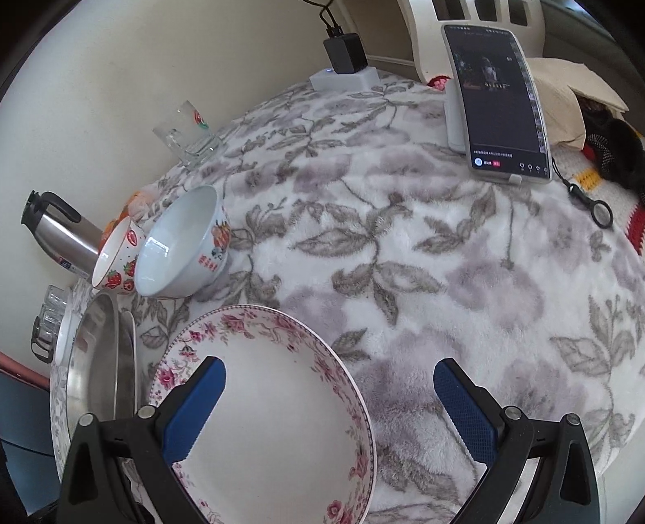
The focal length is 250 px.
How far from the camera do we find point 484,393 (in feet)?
0.218

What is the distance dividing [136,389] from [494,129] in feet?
1.201

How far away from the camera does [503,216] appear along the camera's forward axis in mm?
142

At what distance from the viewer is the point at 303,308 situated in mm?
167

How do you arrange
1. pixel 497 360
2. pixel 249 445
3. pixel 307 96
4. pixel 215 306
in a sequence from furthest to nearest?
pixel 307 96 > pixel 215 306 > pixel 249 445 > pixel 497 360

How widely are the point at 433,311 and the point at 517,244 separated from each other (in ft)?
0.255

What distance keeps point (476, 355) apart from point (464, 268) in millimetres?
54

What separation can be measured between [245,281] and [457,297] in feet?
0.515

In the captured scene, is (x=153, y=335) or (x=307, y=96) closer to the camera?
(x=153, y=335)

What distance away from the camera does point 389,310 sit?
5.67 inches

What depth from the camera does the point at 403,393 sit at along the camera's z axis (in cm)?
11.7

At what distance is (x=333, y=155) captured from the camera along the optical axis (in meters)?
0.237

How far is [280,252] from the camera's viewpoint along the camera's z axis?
7.84 inches

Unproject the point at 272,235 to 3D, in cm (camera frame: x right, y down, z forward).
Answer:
(-4.3, -2.3, 21.2)

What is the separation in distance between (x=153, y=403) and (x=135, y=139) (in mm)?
564

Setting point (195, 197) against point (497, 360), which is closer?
point (497, 360)

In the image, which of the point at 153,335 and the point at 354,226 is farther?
the point at 153,335

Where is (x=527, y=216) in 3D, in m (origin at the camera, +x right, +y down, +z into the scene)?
(0.147, -0.037, 0.135)

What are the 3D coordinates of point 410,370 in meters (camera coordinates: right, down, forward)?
(0.048, 0.059, 0.122)

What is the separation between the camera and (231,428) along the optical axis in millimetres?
138

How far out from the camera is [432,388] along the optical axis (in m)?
0.112

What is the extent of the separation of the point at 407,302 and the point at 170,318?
0.222 metres

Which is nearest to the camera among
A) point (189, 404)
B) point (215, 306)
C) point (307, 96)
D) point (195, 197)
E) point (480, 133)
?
point (189, 404)
